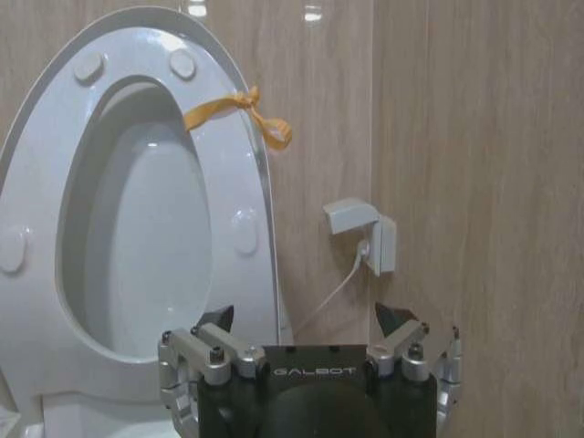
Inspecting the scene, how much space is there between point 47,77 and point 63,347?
29.4cm

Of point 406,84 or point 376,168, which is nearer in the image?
point 406,84

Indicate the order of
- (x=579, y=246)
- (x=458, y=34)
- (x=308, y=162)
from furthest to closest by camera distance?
(x=308, y=162), (x=458, y=34), (x=579, y=246)

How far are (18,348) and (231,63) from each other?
1.316ft

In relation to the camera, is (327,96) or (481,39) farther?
(327,96)

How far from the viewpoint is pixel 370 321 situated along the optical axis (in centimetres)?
77.2

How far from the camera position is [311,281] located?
764 mm

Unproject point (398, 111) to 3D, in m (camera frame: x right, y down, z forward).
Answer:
(0.234, -0.189, 0.654)

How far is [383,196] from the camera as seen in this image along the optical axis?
73.8 centimetres

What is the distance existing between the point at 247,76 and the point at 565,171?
628 mm

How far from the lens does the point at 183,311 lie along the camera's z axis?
1.537 feet

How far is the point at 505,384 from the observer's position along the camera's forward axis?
0.391 metres

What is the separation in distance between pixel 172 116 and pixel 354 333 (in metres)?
0.574

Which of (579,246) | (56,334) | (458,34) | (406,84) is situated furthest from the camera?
(406,84)

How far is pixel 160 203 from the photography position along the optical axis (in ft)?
1.533

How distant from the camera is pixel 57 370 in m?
0.375

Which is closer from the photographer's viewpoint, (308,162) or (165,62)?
(165,62)

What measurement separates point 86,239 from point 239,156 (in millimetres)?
234

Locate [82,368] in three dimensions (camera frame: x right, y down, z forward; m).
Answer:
(-0.277, 0.141, 0.382)

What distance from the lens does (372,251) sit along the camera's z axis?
69.7 centimetres

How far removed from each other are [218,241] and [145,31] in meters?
0.264

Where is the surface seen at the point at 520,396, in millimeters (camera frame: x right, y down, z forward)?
(289, 164, 369)

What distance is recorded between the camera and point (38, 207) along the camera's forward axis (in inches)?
14.87
